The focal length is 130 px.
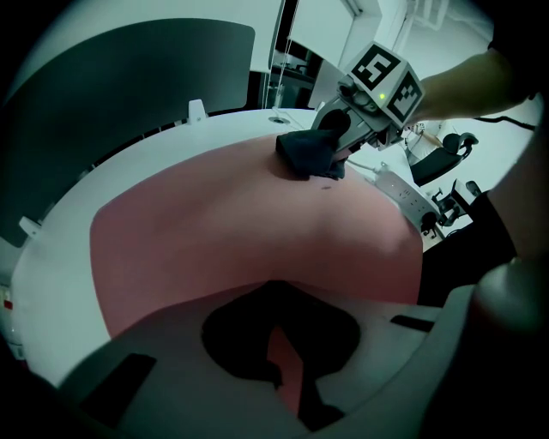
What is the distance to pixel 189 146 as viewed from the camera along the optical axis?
0.188m

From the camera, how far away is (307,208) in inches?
6.11

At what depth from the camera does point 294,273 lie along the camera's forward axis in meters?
0.121

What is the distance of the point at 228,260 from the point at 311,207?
0.113 metres

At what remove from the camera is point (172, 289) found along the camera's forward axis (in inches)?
3.86

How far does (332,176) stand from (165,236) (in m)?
0.240

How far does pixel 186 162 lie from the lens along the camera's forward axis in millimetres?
161

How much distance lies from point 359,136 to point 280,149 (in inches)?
4.83

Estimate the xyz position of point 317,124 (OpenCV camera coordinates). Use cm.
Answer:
(7.0, -15.6, 18.0)

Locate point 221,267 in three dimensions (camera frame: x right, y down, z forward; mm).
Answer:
(-51, 46, 113)

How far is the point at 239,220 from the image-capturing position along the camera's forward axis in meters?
0.127

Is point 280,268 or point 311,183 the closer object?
point 280,268

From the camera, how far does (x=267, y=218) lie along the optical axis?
13.5 centimetres

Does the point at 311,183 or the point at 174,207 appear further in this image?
the point at 311,183

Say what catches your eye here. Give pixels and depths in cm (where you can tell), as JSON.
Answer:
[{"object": "power strip", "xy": [403, 193]}, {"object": "dark bunched cloth", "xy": [304, 157], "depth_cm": 15.9}]

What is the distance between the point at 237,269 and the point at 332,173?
0.190 metres

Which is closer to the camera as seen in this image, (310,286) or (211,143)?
(310,286)

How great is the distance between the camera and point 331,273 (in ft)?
0.409
